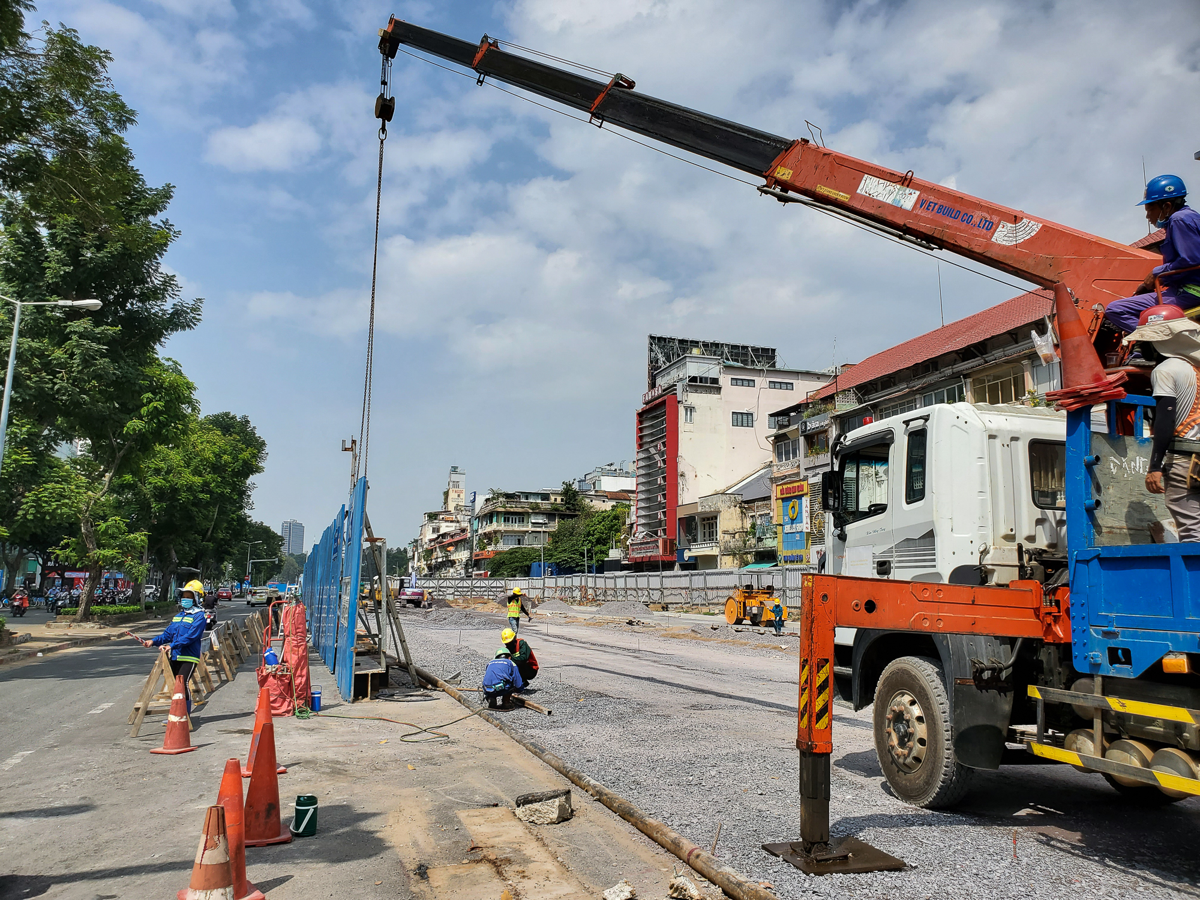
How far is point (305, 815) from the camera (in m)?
5.37
